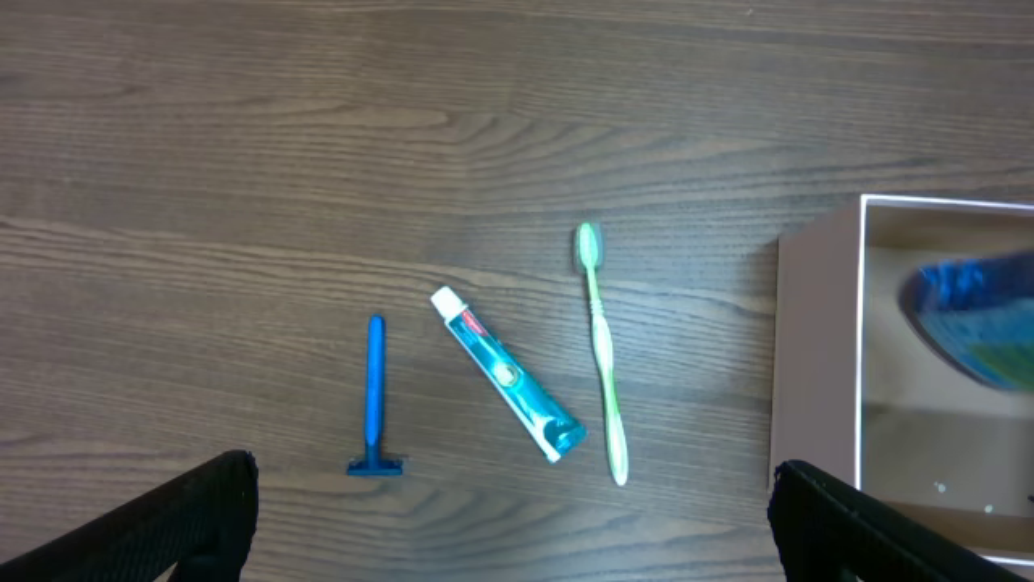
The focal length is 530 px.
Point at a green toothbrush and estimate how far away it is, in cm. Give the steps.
Position in the image: (587, 235)
Edge pixels: (585, 223), (615, 482)
Apparent size = √((615 - 585)² + (482 - 223)²) = 261 px
Physical size ≈ 18.3 cm
Distance = focal length · physical size / apparent size = 530 · 18.3 / 261 = 37.2 cm
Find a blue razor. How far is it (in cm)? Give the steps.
Position in the image: (372, 466)
Edge pixels: (374, 316), (374, 476)
Apparent size = 476 - 316 = 160 px
Physical size ≈ 11.3 cm
Distance = focal length · physical size / apparent size = 530 · 11.3 / 160 = 37.4 cm
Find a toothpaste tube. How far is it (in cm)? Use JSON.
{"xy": [554, 429], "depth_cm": 36.9}
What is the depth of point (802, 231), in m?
0.349
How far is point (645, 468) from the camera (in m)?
0.373
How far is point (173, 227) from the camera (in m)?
0.412
